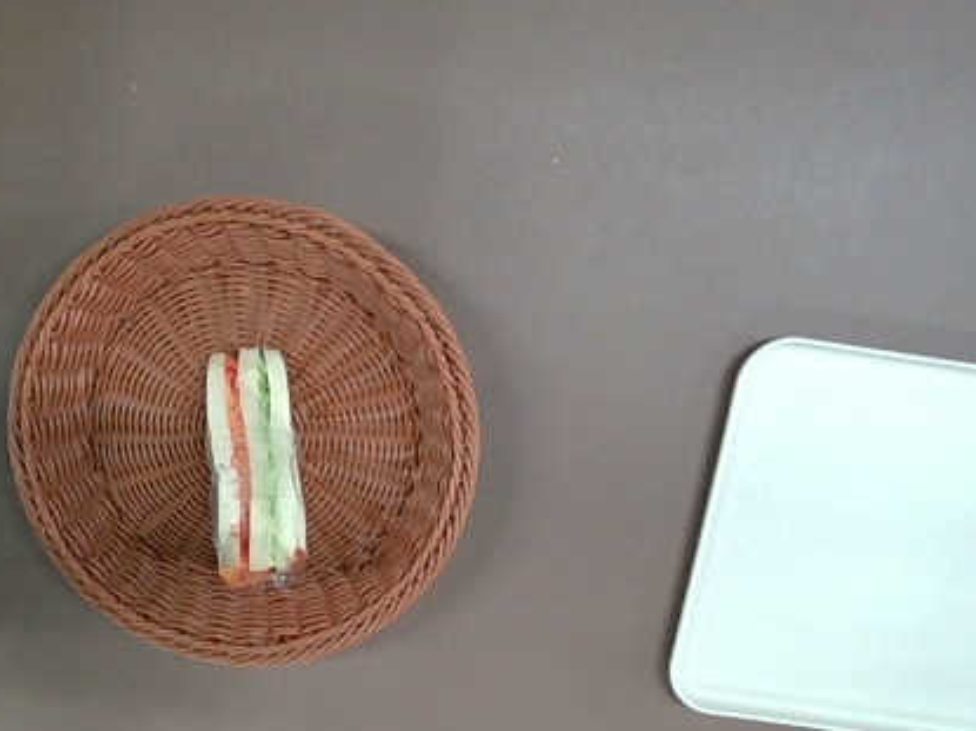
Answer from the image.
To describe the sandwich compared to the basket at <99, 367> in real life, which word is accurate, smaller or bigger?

Smaller

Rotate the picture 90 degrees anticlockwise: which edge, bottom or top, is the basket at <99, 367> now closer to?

Bottom

